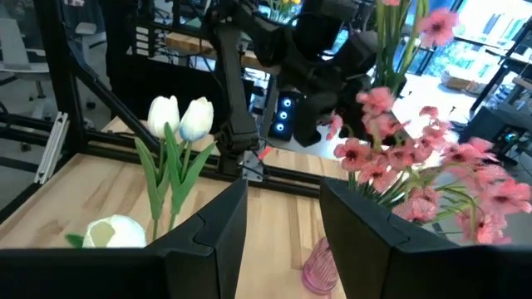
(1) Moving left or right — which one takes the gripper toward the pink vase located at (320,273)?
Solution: right
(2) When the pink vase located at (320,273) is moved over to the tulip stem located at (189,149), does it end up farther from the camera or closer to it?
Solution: closer
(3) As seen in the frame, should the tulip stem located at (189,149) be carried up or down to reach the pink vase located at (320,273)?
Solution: down
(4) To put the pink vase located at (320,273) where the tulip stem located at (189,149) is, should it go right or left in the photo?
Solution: left
